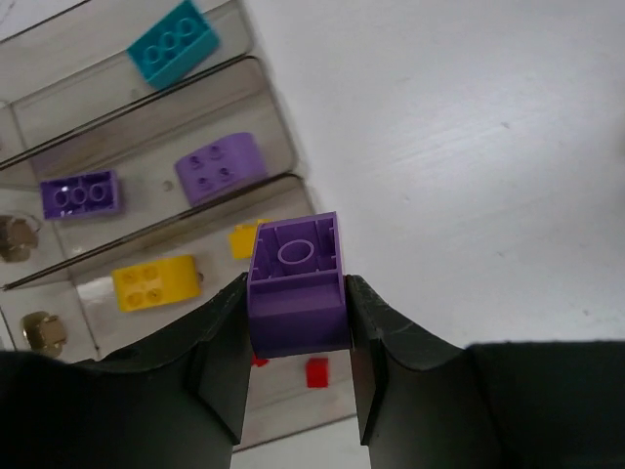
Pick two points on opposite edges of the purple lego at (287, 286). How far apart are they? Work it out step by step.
Physical size: about 3.1 cm
Edges: (248, 291), (343, 280)
Size in the image = sqrt((343 - 248)^2 + (291 - 280)^2) = 96 px
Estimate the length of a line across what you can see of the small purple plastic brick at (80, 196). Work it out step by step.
Physical size: about 3.2 cm
Edges: (78, 175), (83, 216)
Size in the image = sqrt((83 - 78)^2 + (216 - 175)^2) = 41 px
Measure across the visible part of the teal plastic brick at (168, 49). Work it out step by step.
Physical size: about 6.3 cm
Edges: (141, 72), (205, 20)
Size in the image = sqrt((205 - 141)^2 + (72 - 20)^2) = 82 px
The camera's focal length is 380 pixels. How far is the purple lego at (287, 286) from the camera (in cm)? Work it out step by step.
Distance = focal length * physical size / size in the image = 380 * 3.1 / 96 = 12.3 cm
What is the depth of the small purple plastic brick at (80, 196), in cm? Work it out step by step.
Distance = focal length * physical size / size in the image = 380 * 3.2 / 41 = 29.7 cm
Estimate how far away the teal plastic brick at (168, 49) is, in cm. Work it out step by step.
Distance = focal length * physical size / size in the image = 380 * 6.3 / 82 = 29.2 cm
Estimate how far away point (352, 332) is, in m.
0.12
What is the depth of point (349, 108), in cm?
29.1
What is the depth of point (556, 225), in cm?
27.5
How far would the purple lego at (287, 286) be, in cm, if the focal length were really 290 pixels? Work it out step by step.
Distance = focal length * physical size / size in the image = 290 * 3.1 / 96 = 9.4 cm
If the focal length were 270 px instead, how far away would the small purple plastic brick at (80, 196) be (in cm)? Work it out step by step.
Distance = focal length * physical size / size in the image = 270 * 3.2 / 41 = 21.1 cm
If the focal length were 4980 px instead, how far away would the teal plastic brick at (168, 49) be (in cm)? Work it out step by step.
Distance = focal length * physical size / size in the image = 4980 * 6.3 / 82 = 382.6 cm
